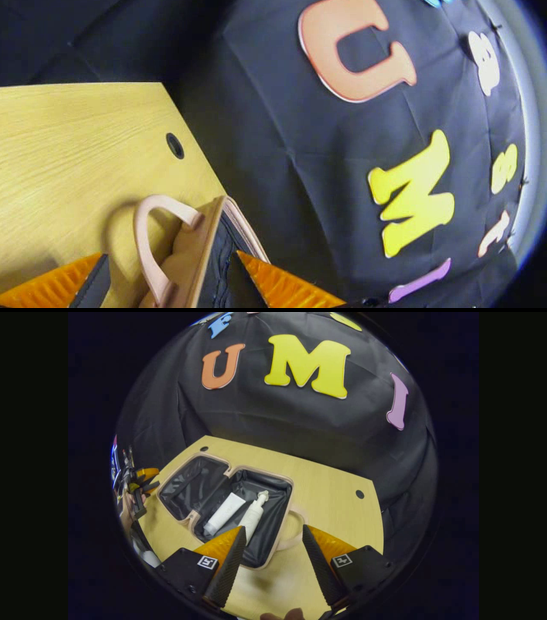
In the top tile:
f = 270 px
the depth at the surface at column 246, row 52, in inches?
19.9in
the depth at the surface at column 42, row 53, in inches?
13.8in
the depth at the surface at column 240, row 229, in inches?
13.6in
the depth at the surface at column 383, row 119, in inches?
23.6in
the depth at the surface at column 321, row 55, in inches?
21.2in
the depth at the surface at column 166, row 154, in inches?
14.0in
